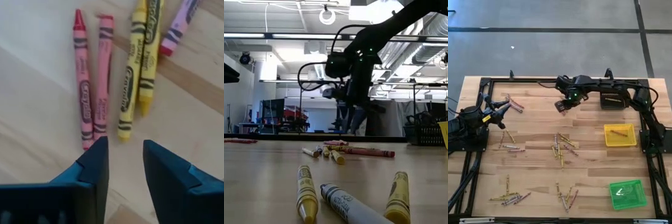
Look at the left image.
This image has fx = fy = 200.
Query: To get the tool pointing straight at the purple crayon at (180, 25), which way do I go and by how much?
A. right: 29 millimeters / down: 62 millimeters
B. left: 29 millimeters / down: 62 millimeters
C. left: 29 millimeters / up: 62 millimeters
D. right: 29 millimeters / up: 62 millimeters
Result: D
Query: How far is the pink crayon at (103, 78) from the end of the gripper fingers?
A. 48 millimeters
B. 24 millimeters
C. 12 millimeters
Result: A
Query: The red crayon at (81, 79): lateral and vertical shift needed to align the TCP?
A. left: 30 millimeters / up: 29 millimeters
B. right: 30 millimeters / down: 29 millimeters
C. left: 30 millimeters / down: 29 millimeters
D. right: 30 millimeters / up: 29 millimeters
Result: A
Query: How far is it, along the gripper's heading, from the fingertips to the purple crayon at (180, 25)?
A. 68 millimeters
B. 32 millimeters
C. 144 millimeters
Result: B
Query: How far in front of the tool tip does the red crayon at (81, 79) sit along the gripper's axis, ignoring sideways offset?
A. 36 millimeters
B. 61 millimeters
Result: A
